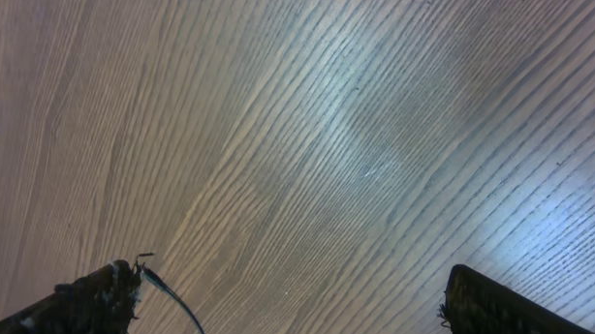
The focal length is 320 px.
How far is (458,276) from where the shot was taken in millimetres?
91

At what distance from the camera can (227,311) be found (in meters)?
0.378

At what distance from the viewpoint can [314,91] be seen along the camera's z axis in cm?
27.4

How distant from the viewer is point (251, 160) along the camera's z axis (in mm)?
312

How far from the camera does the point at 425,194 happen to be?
0.268 m

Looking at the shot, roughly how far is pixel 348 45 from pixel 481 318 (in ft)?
0.729

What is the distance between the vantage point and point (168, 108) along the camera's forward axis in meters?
0.326

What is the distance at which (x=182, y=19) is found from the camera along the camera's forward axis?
294 millimetres

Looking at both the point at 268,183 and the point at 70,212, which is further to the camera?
the point at 70,212

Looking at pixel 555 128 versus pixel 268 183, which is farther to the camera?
pixel 268 183

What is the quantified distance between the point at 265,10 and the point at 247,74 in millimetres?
56

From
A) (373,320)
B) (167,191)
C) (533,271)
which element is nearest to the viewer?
(533,271)

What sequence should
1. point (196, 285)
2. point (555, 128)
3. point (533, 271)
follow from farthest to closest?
point (196, 285) → point (533, 271) → point (555, 128)

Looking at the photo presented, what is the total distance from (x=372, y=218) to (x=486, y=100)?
13.3 cm

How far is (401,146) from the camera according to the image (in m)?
0.263

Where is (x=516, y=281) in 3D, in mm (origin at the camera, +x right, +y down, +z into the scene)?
(184, 96, 263)

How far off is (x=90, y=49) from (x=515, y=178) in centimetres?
42.8

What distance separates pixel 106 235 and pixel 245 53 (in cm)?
30.9

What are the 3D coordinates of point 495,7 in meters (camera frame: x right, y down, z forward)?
(0.139, -0.112, 0.218)

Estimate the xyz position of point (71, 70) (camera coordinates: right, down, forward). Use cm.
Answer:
(-25.8, -11.1, 35.3)

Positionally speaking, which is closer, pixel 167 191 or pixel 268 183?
pixel 268 183

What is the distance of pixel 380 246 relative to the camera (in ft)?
0.964

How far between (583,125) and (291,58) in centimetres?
22.3
